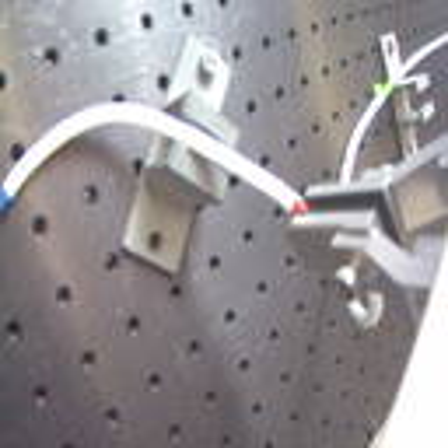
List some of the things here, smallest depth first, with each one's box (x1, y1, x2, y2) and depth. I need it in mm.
1. gray bracket: [122, 35, 238, 273]; 162 mm
2. gray bracket: [378, 32, 434, 158]; 298 mm

